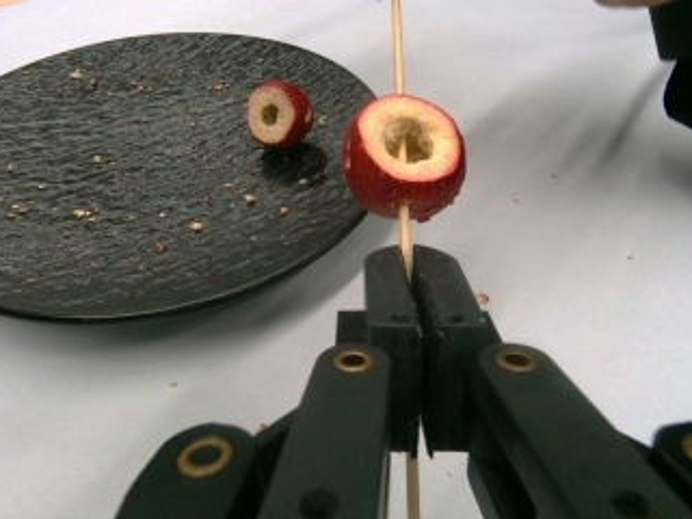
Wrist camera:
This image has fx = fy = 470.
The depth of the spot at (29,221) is nineteen centimetres.
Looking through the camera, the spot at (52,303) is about sixteen centimetres away.
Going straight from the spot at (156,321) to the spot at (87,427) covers four centimetres.
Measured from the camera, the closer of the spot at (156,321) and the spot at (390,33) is the spot at (156,321).
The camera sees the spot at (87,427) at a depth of fifteen centimetres.
